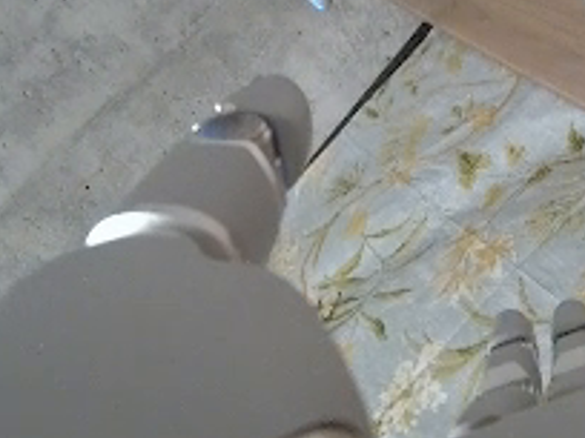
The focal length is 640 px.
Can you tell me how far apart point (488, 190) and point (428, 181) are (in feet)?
0.302

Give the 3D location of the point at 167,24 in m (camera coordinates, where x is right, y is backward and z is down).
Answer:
(-0.148, -0.942, -0.237)

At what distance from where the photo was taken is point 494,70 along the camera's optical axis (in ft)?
2.533

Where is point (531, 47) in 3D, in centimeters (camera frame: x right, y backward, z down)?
(24.8, -63.1, -16.7)

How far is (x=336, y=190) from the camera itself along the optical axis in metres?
0.858

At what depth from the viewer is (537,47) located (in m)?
0.619

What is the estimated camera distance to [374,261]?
0.739 meters

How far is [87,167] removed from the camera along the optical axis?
994mm

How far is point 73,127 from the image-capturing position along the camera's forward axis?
0.966 m

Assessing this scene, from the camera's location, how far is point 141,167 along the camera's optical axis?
39.84 inches

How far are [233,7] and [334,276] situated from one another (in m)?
0.396

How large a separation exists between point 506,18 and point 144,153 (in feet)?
1.840

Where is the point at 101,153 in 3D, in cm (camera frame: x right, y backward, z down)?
(-23.8, -99.0, -8.1)

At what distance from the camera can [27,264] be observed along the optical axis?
40.54 inches

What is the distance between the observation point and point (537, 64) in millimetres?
650
